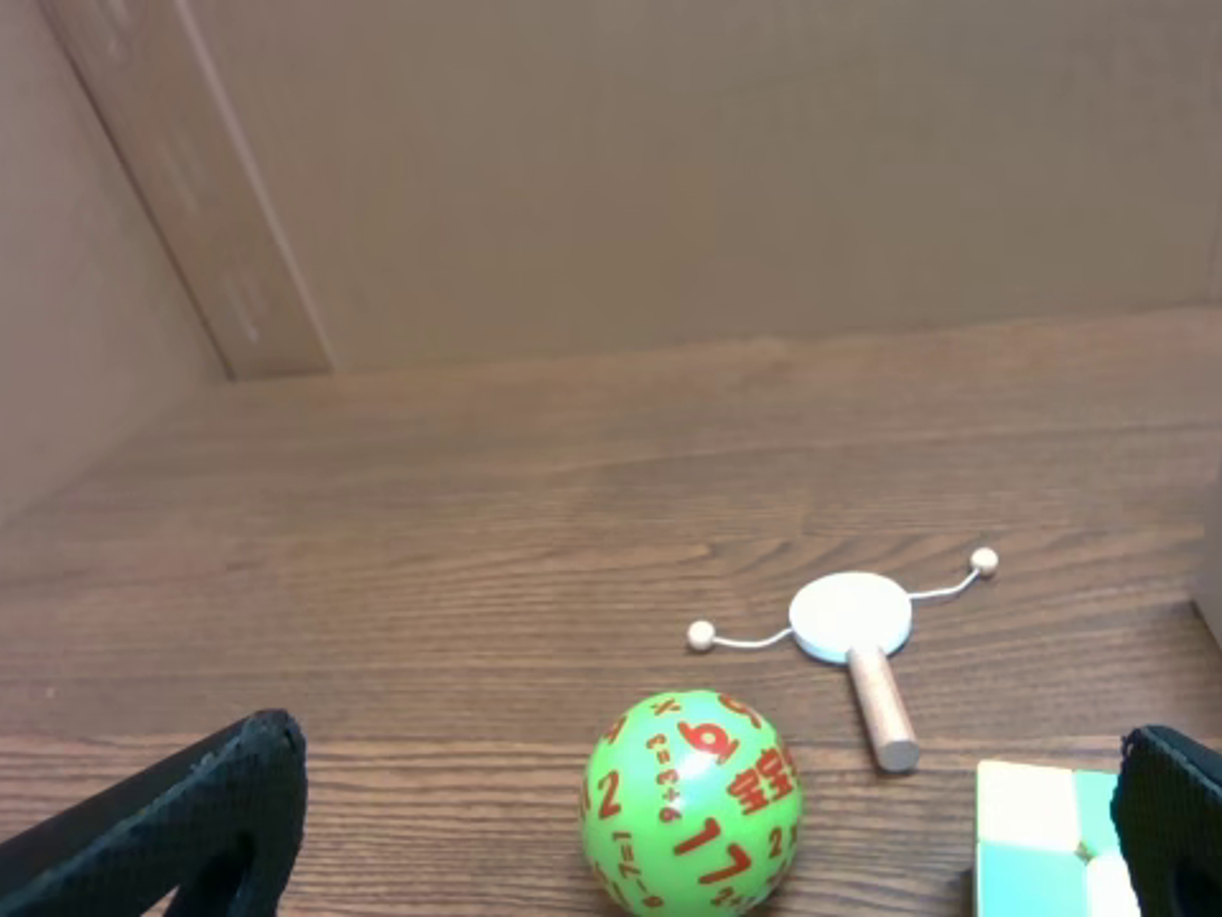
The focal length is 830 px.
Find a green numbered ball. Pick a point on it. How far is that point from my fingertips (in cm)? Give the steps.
Where the fingertips would meet: at (709, 753), depth ≈ 9.5 cm
Green numbered ball: at (691, 793), depth ≈ 21.7 cm
Forward = object depth − fingertip depth = 21.7 − 9.5 = 12.2 cm
Right of the fingertips ≈ -0.6 cm
Down from the fingertips ≈ 5.4 cm
Straight-line distance = √(forward² + right² + down²) = √(12.2² + (-0.6)² + 5.4²) = 13.4 cm
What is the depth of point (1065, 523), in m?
0.386
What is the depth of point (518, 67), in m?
0.529
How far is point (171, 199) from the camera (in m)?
0.604
